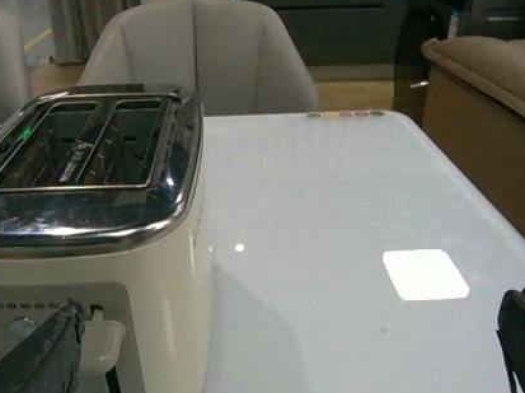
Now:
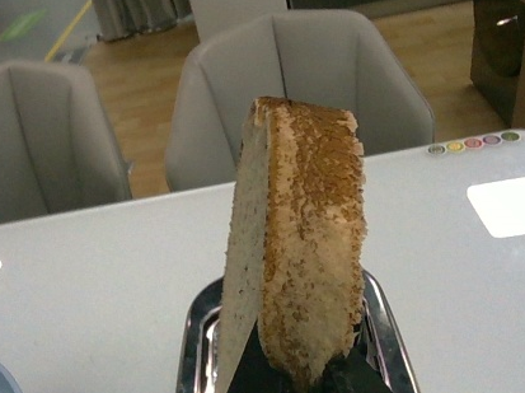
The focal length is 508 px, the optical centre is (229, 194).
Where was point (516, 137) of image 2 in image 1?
[382, 114]
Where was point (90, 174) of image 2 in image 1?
out of view
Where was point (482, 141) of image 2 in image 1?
[353, 114]
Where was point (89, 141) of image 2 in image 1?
[3, 78]
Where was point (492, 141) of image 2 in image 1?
[362, 115]
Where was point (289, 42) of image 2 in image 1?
[204, 21]
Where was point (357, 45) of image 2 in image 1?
[263, 31]
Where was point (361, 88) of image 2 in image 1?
[262, 69]
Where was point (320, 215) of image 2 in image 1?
out of view
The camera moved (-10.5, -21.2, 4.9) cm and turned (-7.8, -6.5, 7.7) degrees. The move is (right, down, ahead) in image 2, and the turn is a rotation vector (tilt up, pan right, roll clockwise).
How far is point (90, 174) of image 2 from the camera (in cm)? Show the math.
Match in image 1: out of view, so can't triangulate
Depth by eye ≈ 97.3 cm
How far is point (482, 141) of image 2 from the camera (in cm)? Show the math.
Match in image 1: (353, 114)
Lens distortion: small
Without the rotation = (353, 114) rotated by (7.8, 6.5, -7.7) degrees = (404, 16)
Parallax in y = 16 - 141 = -125 px
Pixels from centre = 16 - 194 = -178 px
Depth = (focal length * move down - pixels from centre * move ahead) / parallax = (508 * (-21.2) - (-178) * 4.9) / (-125) = (-10769.6 - (-872.2)) / (-125) = -9897.4 / (-125) = 79.2 cm
